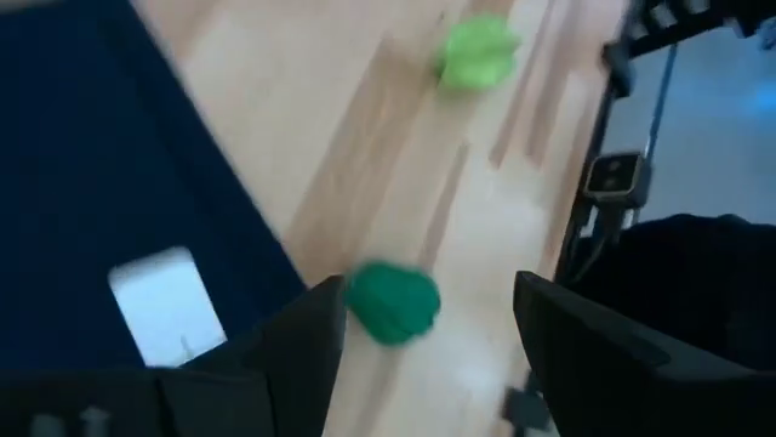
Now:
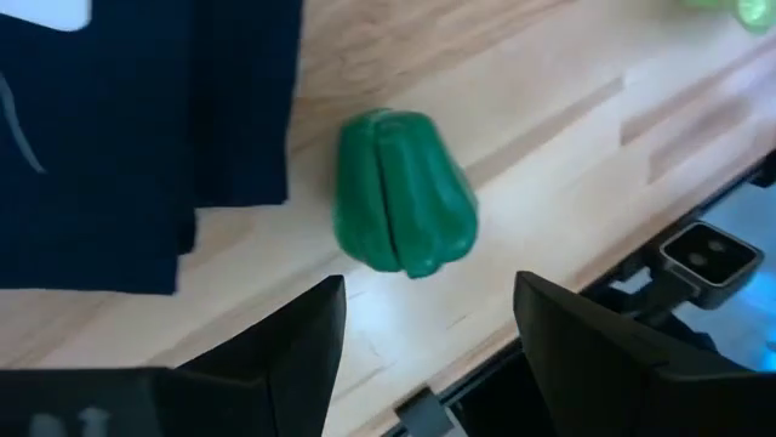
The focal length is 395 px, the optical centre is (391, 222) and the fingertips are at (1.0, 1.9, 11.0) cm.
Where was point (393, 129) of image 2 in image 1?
[364, 280]
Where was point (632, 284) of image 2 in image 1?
[590, 225]
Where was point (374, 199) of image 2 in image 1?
[377, 316]
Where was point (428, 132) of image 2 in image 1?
[383, 268]
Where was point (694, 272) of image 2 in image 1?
[613, 192]
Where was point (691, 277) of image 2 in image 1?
[614, 196]
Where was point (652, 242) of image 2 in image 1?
[579, 190]
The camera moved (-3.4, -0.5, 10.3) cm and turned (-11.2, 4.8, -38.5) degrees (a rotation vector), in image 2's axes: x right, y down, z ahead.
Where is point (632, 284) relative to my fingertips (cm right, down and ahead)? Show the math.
In image 1: (590, 225)
Lens distortion: small
Without the rotation = (590, 225) rotated by (11.2, -4.8, 38.5) degrees = (532, 262)
Parallax in x = 532 - 632 = -100 px
Pixels from centre = 532 - 391 = 141 px
Depth = (focal length * move right - pixels from centre * move ahead) / parallax = (395 * (-3.4) - 141 * 10.3) / (-100) = (-1343 - 1452.3) / (-100) = -2795.3 / (-100) = 28.0 cm
Right of the camera ~ 17.3 cm
Down from the camera ~ 4.4 cm
From the fingertips = (right, down, depth) - fingertips = (17.3, 4.4, 28.0) - (1.0, 1.9, 11.0) = (16.3, 2.5, 17.0) cm
Would the fingertips close on that exact spot? no
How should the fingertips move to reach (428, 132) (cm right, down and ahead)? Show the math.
In image 1: (383, 268)
Lens distortion: small
Without the rotation = (383, 268) rotated by (11.2, -4.8, 38.5) degrees = (350, 170)
Parallax in x = 350 - 428 = -78 px
Pixels from centre = 350 - 391 = -41 px
Depth = (focal length * move right - pixels from centre * move ahead) / parallax = (395 * (-3.4) - (-41) * 10.3) / (-78) = (-1343 - (-422.3)) / (-78) = -920.7 / (-78) = 11.8 cm
Right of the camera = (x - centre x) * depth / focal length = (428 - 391) * 11.8 / 395 = 1.1 cm
Down from the camera = (y - centre y) * depth / focal length = (132 - 222) * 11.8 / 395 = -2.7 cm
From the fingertips = (right, down, depth) - fingertips = (1.1, -2.7, 11.8) - (1.0, 1.9, 11.0) = (0.1, -4.6, 0.8) cm
Would the fingertips close on that exact spot? no
